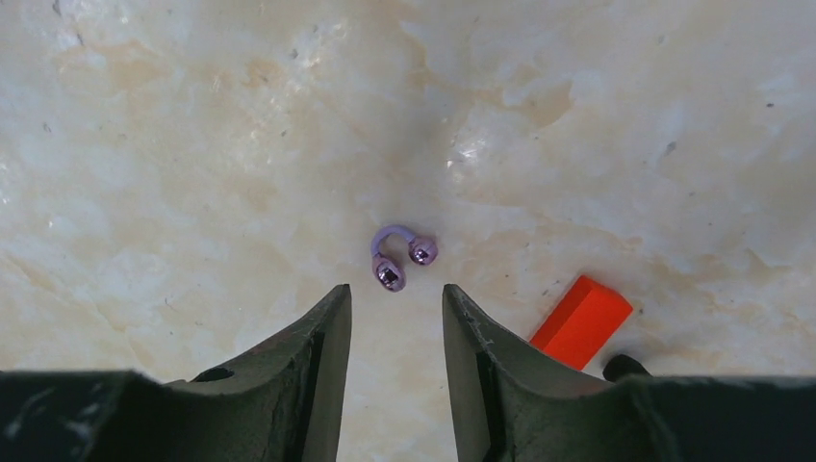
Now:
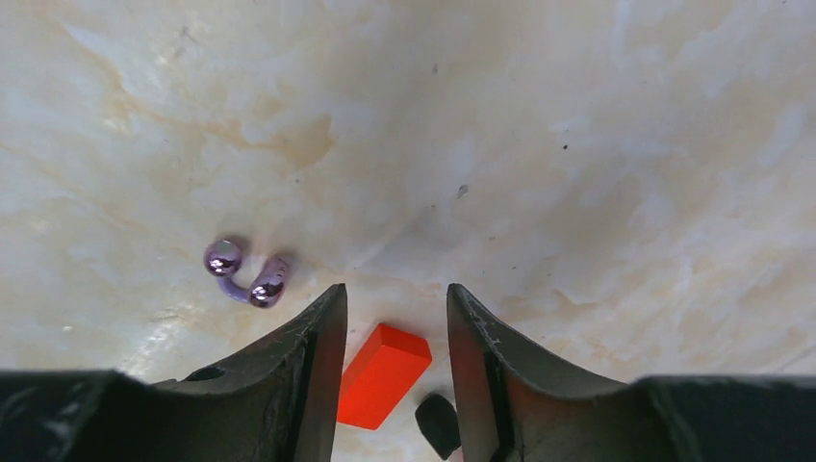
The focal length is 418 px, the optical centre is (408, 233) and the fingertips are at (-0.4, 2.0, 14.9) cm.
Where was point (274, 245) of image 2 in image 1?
[504, 197]
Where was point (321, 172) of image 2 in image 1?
[557, 131]
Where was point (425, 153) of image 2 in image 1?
[643, 113]
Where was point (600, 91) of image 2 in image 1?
[808, 50]
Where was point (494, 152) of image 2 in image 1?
[702, 111]
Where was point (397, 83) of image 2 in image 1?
[629, 52]
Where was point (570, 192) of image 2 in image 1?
[771, 149]
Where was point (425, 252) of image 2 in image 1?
[631, 206]
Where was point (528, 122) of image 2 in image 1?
[736, 83]
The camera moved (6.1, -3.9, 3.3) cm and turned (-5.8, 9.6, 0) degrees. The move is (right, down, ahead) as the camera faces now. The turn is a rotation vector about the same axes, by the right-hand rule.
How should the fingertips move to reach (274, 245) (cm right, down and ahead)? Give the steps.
Match in image 1: (504, 197)
Lens distortion: small
With the camera's turn undone = (504, 197) rotated by (5.8, -9.6, 0) degrees = (433, 155)
Parallax in x = 433 − 274 = 159 px
Pixels from centre = 433 − 408 = 25 px
Depth = (focal length × move right − pixels from centre × move ahead) ÷ parallax = (418 × 6.1 − 25 × 3.3) ÷ 159 = (2549.8 − 82.5) ÷ 159 = 2467.3 ÷ 159 = 15.5 cm
Right of the camera = (x − centre x) × depth ÷ focal length = (274 − 408) × 15.5 ÷ 418 = -5.0 cm
Down from the camera = (y − centre y) × depth ÷ focal length = (245 − 233) × 15.5 ÷ 418 = 0.4 cm
From the fingertips = (right, down, depth) − fingertips = (-5.0, 0.4, 15.5) − (-0.4, 2.0, 14.9) = (-4.6, -1.6, 0.6) cm
Between the fingers? no
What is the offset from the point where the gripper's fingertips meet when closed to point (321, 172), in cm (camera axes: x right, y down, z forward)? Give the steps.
Match in image 1: (557, 131)
Lens distortion: small
With the camera's turn undone = (557, 131) rotated by (5.8, -9.6, 0) degrees = (485, 90)
Parallax in x = 485 − 321 = 164 px
Pixels from centre = 485 − 408 = 77 px
Depth = (focal length × move right − pixels from centre × move ahead) ÷ parallax = (418 × 6.1 − 77 × 3.3) ÷ 164 = (2549.8 − 254.1) ÷ 164 = 2295.7 ÷ 164 = 14.0 cm
Right of the camera = (x − centre x) × depth ÷ focal length = (321 − 408) × 14.0 ÷ 418 = -2.9 cm
Down from the camera = (y − centre y) × depth ÷ focal length = (172 − 233) × 14.0 ÷ 418 = -2.0 cm
From the fingertips = (right, down, depth) − fingertips = (-2.9, -2.0, 14.0) − (-0.4, 2.0, 14.9) = (-2.5, -4.0, -0.9) cm
Between the fingers? no
